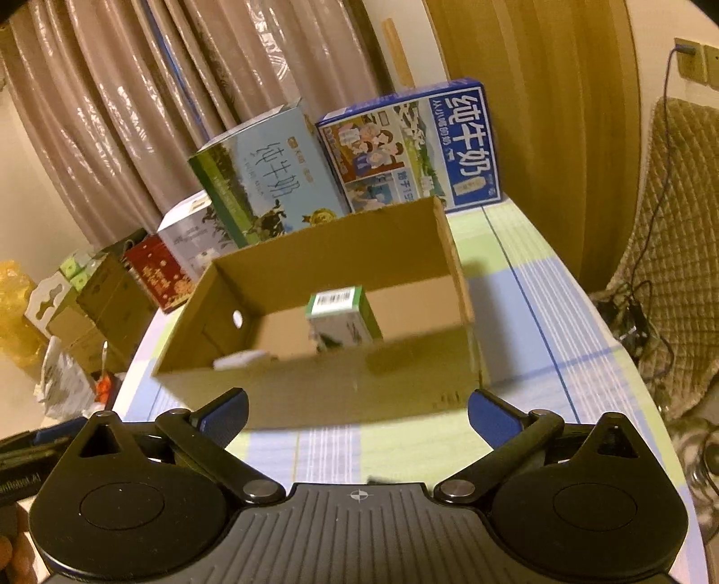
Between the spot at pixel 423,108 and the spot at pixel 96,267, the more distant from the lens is the spot at pixel 96,267.
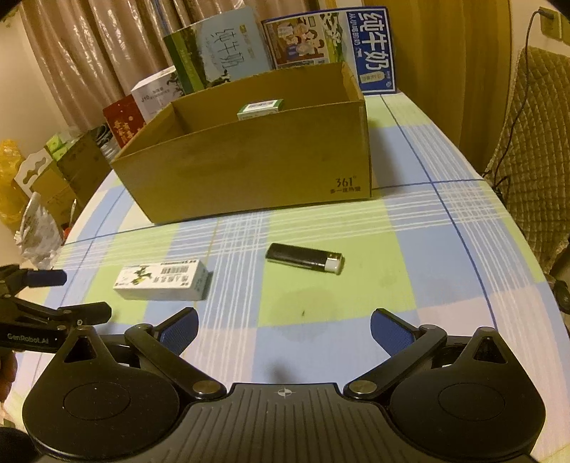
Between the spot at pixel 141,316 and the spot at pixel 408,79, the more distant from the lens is the spot at pixel 408,79.
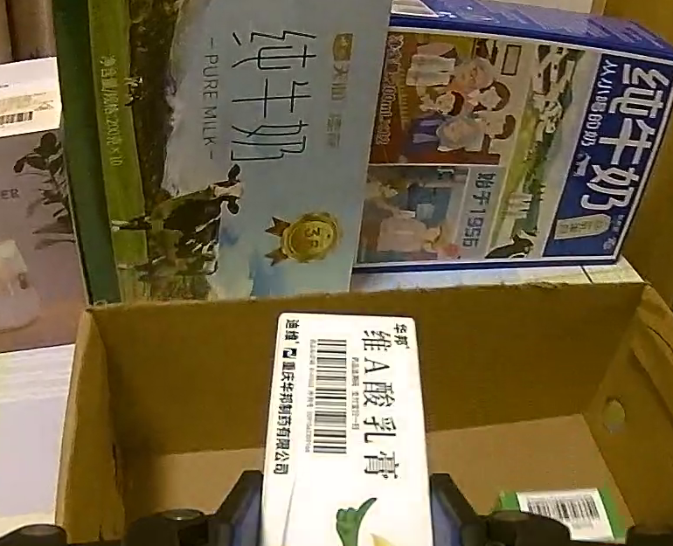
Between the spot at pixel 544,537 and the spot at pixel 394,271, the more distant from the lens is the spot at pixel 394,271.
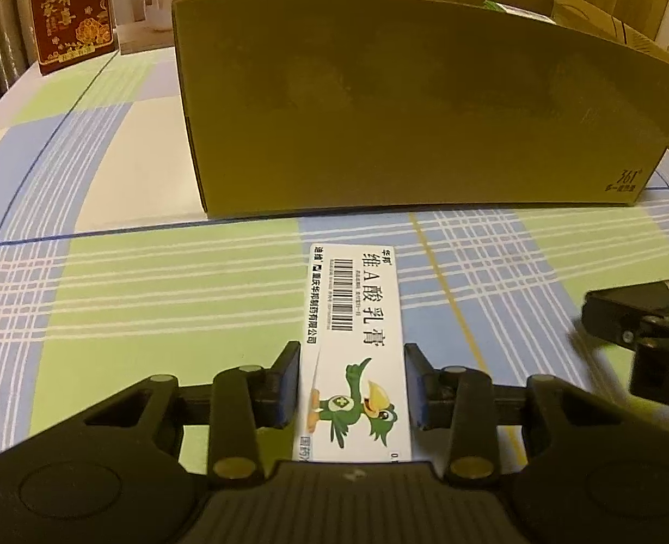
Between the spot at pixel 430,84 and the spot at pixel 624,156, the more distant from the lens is the spot at pixel 624,156.
